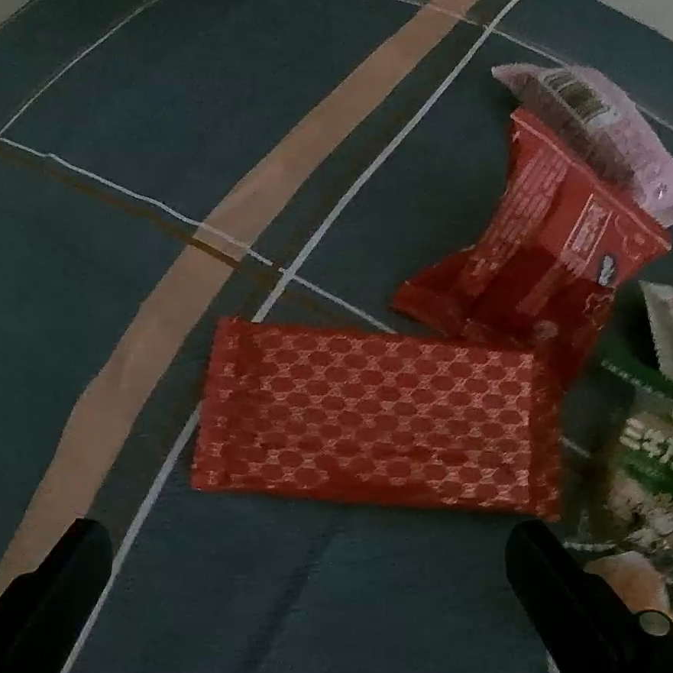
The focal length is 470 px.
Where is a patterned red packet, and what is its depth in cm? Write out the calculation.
Pixel: (377, 435)
Endpoints: (373, 503), (387, 334)
Apparent span = sqrt((387 - 373)**2 + (503 - 334)**2) = 170 px
Actual span ~ 5.4 cm
Distance from the camera = focal length * actual span / apparent span = 470 * 5.4 / 170 = 14.9 cm
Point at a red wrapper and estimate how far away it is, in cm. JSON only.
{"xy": [545, 255], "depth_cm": 12.2}
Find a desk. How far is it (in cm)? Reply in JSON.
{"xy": [64, 293], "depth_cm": 17.8}
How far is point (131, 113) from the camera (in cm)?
20.7
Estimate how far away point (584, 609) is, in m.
0.069
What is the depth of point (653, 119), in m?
0.184
